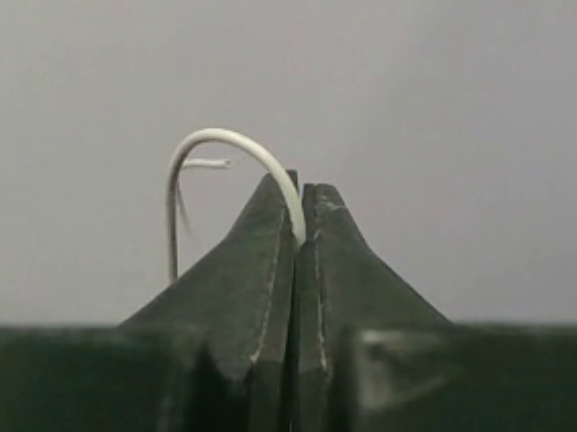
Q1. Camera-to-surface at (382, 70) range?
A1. roughly 636 mm

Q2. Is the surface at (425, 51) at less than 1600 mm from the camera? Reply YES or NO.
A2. YES

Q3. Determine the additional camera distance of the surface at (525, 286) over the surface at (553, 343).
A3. roughly 638 mm

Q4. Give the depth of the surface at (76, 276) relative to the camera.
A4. roughly 720 mm

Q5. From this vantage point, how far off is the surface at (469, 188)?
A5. roughly 655 mm

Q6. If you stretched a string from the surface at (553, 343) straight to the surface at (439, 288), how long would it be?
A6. roughly 661 mm

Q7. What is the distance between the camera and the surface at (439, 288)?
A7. roughly 683 mm

